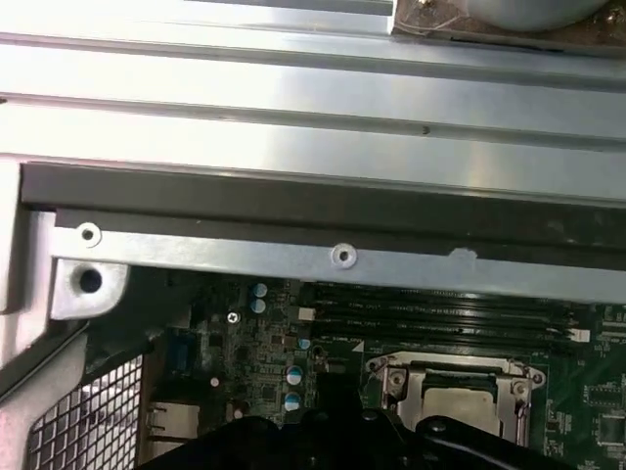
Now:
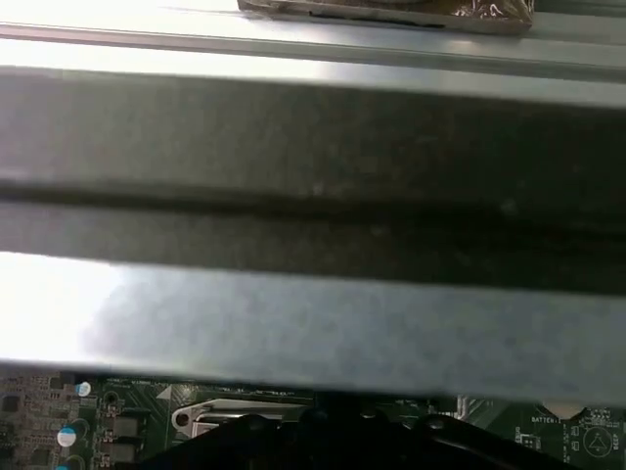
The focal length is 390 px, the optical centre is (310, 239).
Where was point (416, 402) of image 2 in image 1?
[547, 353]
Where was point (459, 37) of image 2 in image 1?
[574, 60]
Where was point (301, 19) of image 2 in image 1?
[442, 42]
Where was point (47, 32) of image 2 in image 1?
[230, 52]
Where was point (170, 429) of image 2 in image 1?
[364, 373]
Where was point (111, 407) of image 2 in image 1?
[318, 357]
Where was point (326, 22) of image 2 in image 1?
[463, 45]
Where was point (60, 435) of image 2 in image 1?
[289, 376]
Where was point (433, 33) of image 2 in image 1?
[553, 56]
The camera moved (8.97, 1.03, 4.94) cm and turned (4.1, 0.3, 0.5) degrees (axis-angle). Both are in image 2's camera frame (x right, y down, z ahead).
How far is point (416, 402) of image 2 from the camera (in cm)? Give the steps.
Match in image 1: (547, 353)
Lens distortion: small
Corrected for the turn = (547, 353) rotated by (-4.1, -0.3, -0.5) degrees = (551, 381)
Parallax in x = 551 - 416 = 135 px
Pixels from centre = 551 - 310 = 241 px
Depth = (focal length · move right - pixels from centre · move ahead) / parallax = (390 · 8.97 - 241 · 4.94) / 135 = (3498.3 - 1190.54) / 135 = 2307.76 / 135 = 17.1 cm
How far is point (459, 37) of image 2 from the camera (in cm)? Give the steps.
Match in image 1: (574, 60)
Lens distortion: small
Corrected for the turn = (574, 60) rotated by (-4.1, -0.3, -0.5) degrees = (562, 91)
Parallax in x = 562 - 459 = 103 px
Pixels from centre = 562 - 310 = 252 px
Depth = (focal length · move right - pixels from centre · move ahead) / parallax = (390 · 8.97 - 252 · 4.94) / 103 = (3498.3 - 1244.88) / 103 = 2253.42 / 103 = 21.9 cm
